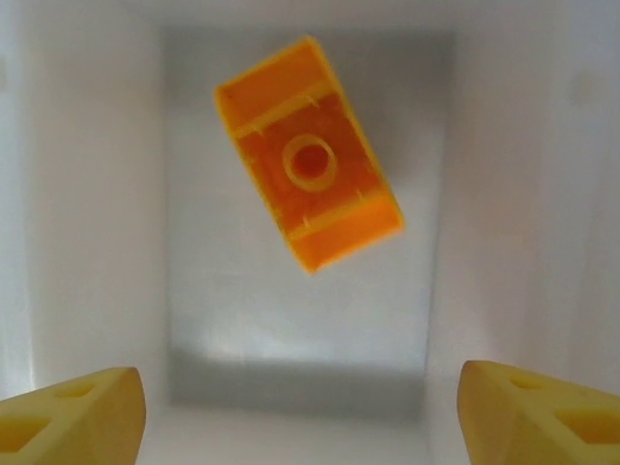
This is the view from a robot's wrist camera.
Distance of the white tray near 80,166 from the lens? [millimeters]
108
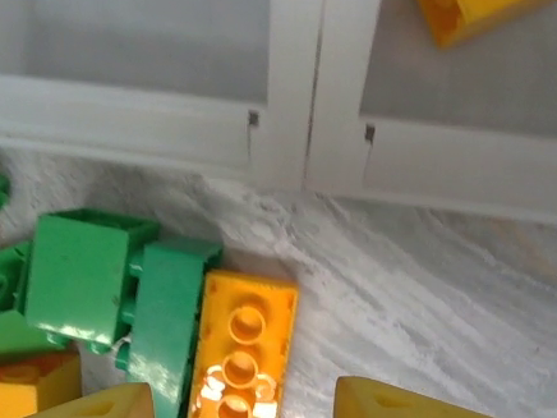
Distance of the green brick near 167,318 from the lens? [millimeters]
152
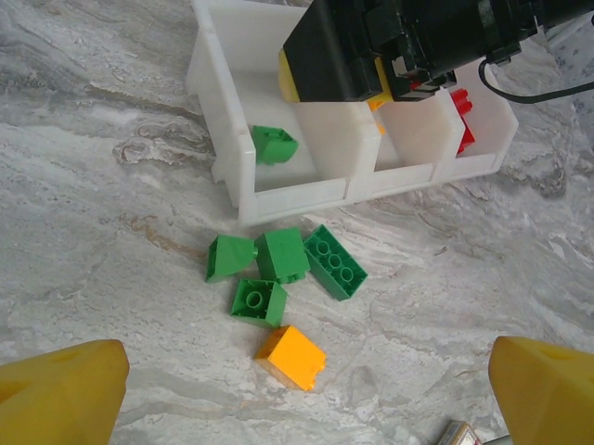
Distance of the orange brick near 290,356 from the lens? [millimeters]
269
